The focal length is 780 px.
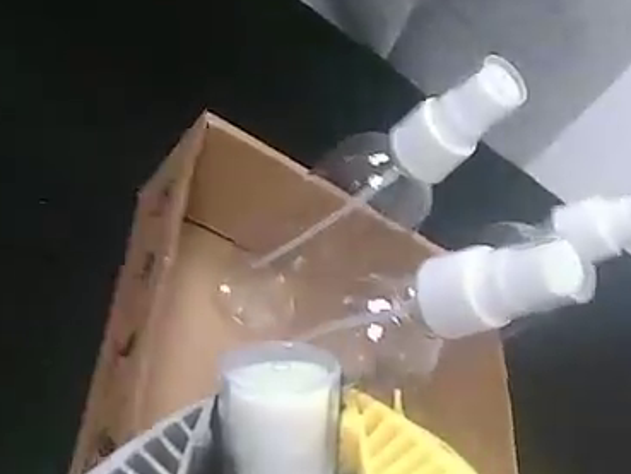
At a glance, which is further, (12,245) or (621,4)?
(621,4)

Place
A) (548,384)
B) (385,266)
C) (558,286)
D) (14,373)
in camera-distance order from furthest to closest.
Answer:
(548,384), (385,266), (14,373), (558,286)

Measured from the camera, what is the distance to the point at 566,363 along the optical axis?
1.494 ft

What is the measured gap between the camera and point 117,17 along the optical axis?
37.1 centimetres

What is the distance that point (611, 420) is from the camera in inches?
17.88

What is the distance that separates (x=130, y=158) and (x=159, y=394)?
105mm

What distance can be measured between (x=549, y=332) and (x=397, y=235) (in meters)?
0.196

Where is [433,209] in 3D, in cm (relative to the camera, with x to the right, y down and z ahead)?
(7.0, -1.6, 45.8)

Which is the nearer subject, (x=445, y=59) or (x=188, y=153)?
(x=188, y=153)

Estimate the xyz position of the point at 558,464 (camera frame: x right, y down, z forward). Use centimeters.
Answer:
(12.7, 11.9, 39.9)

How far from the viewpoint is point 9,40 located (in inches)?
12.70

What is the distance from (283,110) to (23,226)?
0.173 m

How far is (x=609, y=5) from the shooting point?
47.7 cm

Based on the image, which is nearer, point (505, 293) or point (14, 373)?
point (505, 293)

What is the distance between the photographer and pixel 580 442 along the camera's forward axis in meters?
0.422

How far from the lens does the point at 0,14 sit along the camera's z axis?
32.7 centimetres

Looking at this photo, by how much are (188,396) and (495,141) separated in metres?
0.367

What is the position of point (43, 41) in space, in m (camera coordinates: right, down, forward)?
(-0.114, -0.082, 0.334)

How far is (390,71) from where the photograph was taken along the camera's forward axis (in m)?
0.509

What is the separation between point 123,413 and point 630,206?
0.607 feet

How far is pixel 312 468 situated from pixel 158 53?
0.295 m

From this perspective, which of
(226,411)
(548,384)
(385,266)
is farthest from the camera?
(548,384)

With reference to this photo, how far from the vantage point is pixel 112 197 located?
312 millimetres
